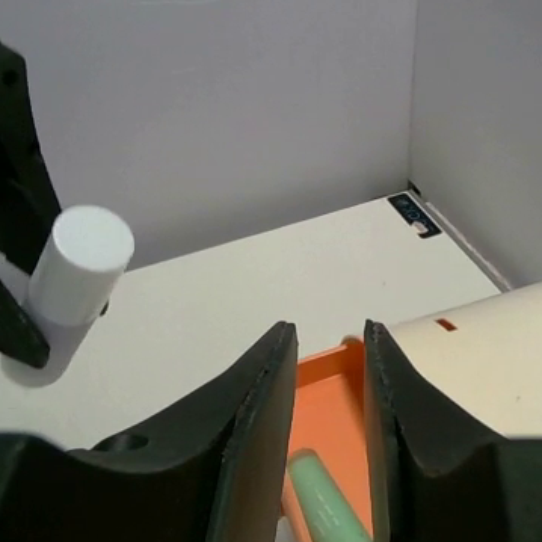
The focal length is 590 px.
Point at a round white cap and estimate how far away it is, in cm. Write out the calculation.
Position in the image: (89, 248)
Opposite edges: (57, 323), (105, 211)
Span in the image = √((105 − 57)² + (323 − 211)²) = 122 px
True span ≈ 5.0 cm
Depth = focal length × true span ÷ span in the image = 590 × 5.0 ÷ 122 = 24.2 cm
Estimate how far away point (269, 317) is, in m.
0.729
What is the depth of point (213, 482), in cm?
7.0
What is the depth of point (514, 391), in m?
0.342
